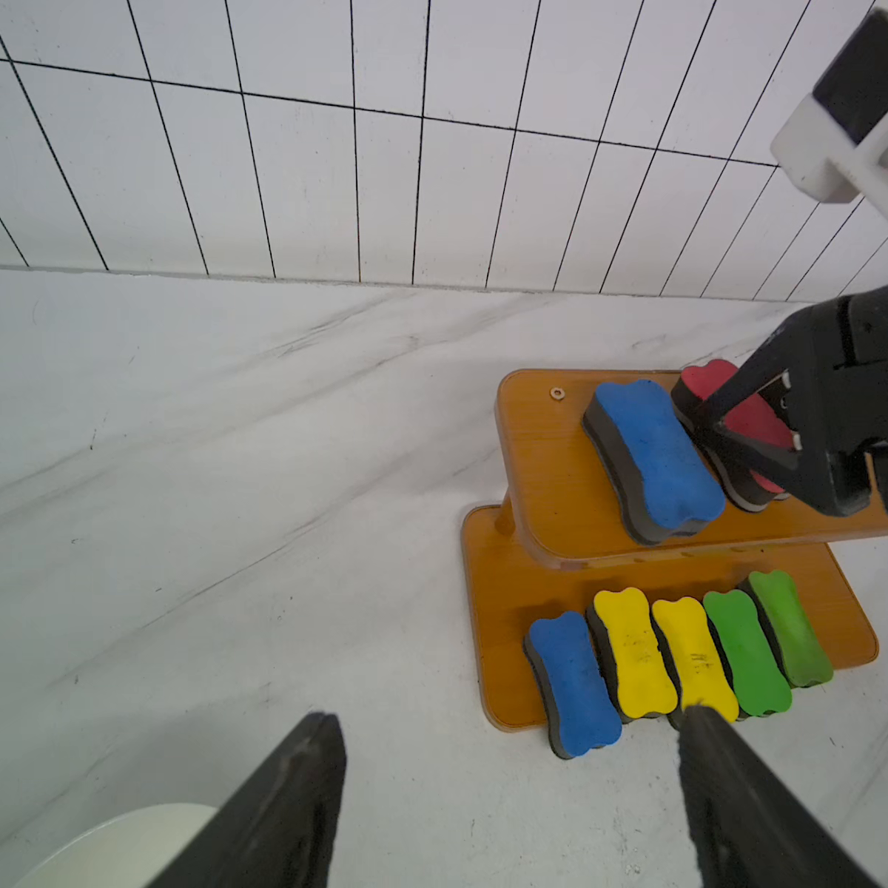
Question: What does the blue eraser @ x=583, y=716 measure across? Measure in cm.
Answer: roughly 3.5 cm

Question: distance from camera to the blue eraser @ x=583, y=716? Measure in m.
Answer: About 0.272 m from the camera.

